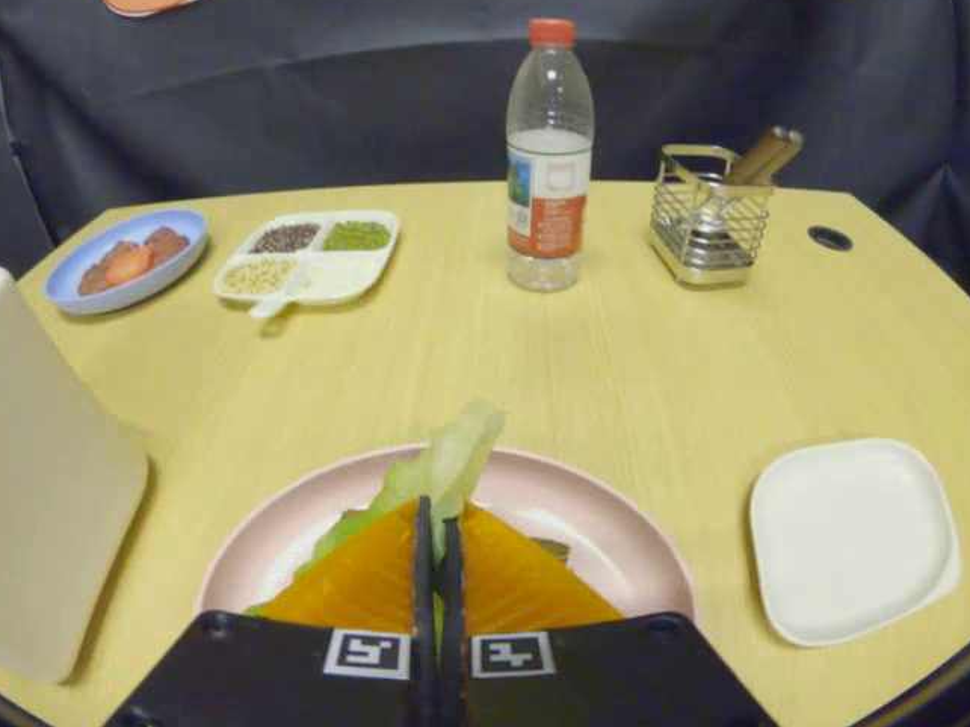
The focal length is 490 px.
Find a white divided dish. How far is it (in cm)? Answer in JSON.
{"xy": [333, 275], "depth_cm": 41.3}
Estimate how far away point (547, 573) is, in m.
0.09
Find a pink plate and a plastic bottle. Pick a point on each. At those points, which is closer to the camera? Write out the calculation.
Pink plate: at (547, 498), depth ≈ 20.6 cm
Plastic bottle: at (547, 117), depth ≈ 30.7 cm
Comparison: 20.6 < 30.7
Closer: pink plate
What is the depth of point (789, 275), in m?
0.40
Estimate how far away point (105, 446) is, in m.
0.19
